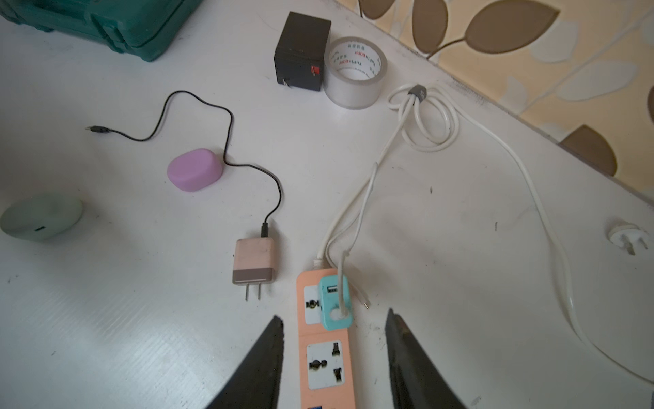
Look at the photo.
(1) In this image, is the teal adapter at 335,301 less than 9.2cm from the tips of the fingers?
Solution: no
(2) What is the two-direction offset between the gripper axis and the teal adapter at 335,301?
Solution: 0.2cm to the right and 10.2cm down
